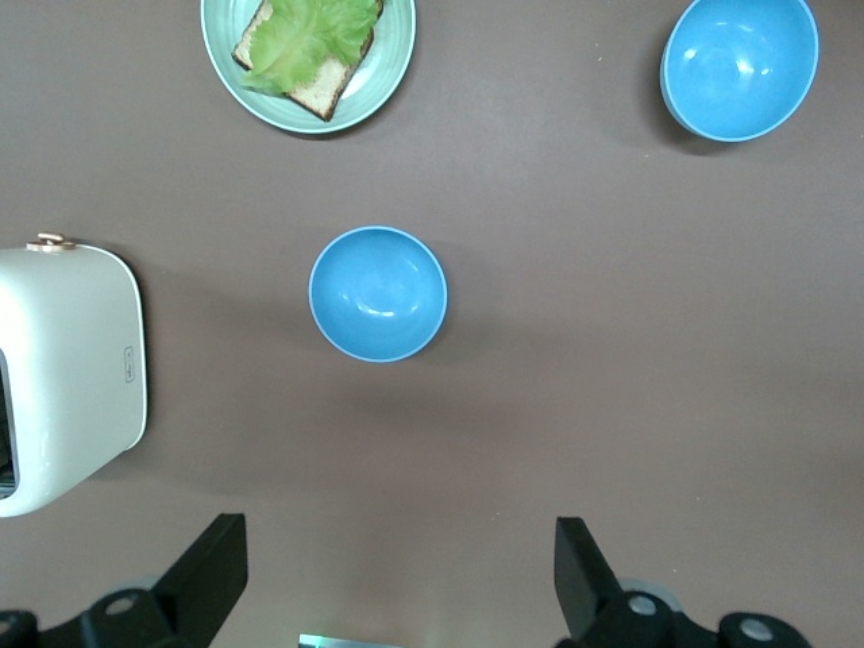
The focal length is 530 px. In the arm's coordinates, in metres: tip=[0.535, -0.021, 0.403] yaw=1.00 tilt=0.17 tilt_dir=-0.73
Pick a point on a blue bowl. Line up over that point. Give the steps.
Blue bowl: at (375, 282)
Spot straight below the gripper: (435, 296)
Offset right in the picture ≈ -0.063 m
Offset up in the picture ≈ 0.012 m
Picture right, in the arm's axes = (cos(yaw), sin(yaw)) = (cos(1.00), sin(1.00)) = (0.540, 0.841)
Picture up, in the arm's axes = (-sin(yaw), cos(yaw)) = (-0.841, 0.540)
Move = offset right × picture right + offset up × picture up = -0.063 × (0.540, 0.841) + 0.012 × (-0.841, 0.540) = (-0.044, -0.047) m
Goal = tip + move = (0.535, -0.021) + (-0.044, -0.047) = (0.491, -0.068) m
Length of the move = √((-0.044)² + (-0.047)²) = 0.064 m
Lined up to begin with (within 0.02 m)? 0.064 ≥ 0.02, so no
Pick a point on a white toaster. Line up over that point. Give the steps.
White toaster: at (73, 404)
Spot straight below the gripper: (435, 296)
Offset right in the picture ≈ -0.321 m
Offset up in the picture ≈ -0.072 m
Picture right, in the arm's axes = (cos(yaw), sin(yaw)) = (cos(1.00), sin(1.00)) = (0.540, 0.841)
Picture up, in the arm's axes = (-sin(yaw), cos(yaw)) = (-0.841, 0.540)
Move = offset right × picture right + offset up × picture up = -0.321 × (0.540, 0.841) + (-0.072) × (-0.841, 0.540) = (-0.113, -0.309) m
Goal = tip + move = (0.535, -0.021) + (-0.113, -0.309) = (0.422, -0.330) m
Length of the move = √((-0.113)² + (-0.309)²) = 0.329 m
Lined up to begin with (within 0.02 m)? 0.329 ≥ 0.02, so no
